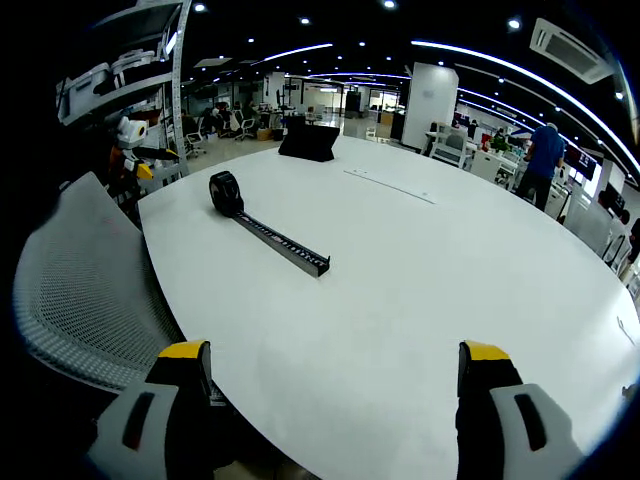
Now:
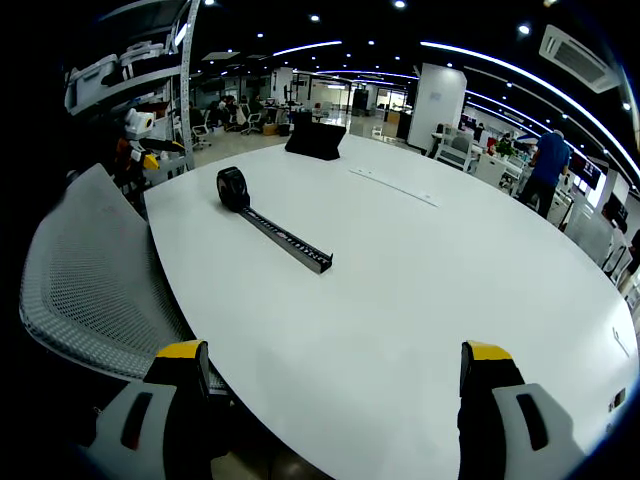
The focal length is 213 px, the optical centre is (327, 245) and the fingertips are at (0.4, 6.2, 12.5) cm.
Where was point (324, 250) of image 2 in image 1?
[321, 253]
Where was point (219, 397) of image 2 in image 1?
[218, 408]
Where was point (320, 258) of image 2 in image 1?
[317, 261]
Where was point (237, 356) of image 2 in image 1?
[234, 366]
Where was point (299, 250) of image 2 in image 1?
[295, 253]
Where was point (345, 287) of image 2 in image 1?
[344, 289]
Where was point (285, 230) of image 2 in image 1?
[280, 234]
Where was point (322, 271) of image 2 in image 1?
[320, 274]
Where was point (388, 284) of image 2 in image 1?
[388, 284]
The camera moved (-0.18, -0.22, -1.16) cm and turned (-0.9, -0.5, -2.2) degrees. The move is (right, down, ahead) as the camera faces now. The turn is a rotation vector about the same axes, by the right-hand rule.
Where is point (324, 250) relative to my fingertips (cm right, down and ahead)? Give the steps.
Match in image 1: (321, 253)
Lens distortion: small
Corrected for the turn = (321, 253) rotated by (0.9, 0.5, 2.2) degrees = (323, 249)
Disparity in x = 323 − 324 = -1 px, too small to triangulate
Depth ≈ 35.1 cm
Right of the camera = (x − centre x) × depth / focal length = (324 − 327) × 35.1 / 213 = -0.5 cm
Down from the camera = (y − centre y) × depth / focal length = (250 − 245) × 35.1 / 213 = 0.8 cm
Offset = (right, down, depth) − fingertips = (-0.5, 0.8, 35.1) − (0.4, 6.2, 12.5) = (-0.9, -5.4, 22.6) cm
Between the fingers? no
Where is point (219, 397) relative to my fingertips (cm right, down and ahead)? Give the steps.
Match in image 1: (218, 408)
Lens distortion: too large to triangulate
Depth ≈ 15.9 cm
Right of the camera ≈ -11.4 cm
Down from the camera ≈ 16.0 cm
Offset = (right, down, depth) − fingertips = (-11.4, 16.0, 15.9) − (0.4, 6.2, 12.5) = (-11.8, 9.8, 3.4) cm
Between the fingers? no
